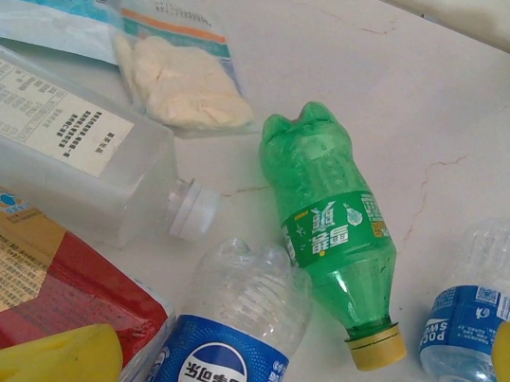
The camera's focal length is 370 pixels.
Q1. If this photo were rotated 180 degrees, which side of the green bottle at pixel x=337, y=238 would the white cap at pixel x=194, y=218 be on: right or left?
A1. right

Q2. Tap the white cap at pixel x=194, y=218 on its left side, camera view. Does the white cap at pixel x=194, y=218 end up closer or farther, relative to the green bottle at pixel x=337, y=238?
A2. closer

